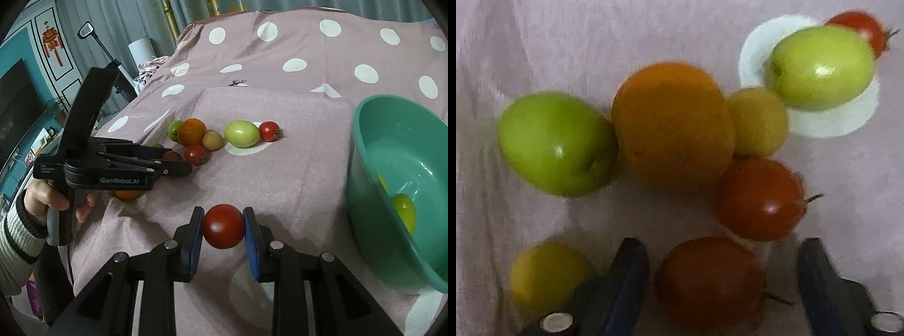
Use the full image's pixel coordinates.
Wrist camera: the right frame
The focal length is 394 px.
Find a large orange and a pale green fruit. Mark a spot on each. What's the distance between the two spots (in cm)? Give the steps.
Large orange: pixel (672, 125), depth ≈ 11.2 cm
Pale green fruit: pixel (821, 67), depth ≈ 14.6 cm
Difference in the image plane ≈ 5.8 cm
Depth difference = 14.6 - 11.2 = 3.4 cm
Distance = √(difference in the image plane² + depth difference²) = √(5.8² + 3.4²) = 6.7 cm
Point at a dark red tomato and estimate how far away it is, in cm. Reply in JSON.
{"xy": [710, 281], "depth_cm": 10.3}
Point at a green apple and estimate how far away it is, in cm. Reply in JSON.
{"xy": [556, 144], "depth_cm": 11.4}
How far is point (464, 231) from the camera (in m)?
0.10
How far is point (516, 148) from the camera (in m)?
0.11
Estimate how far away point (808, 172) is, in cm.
15.0
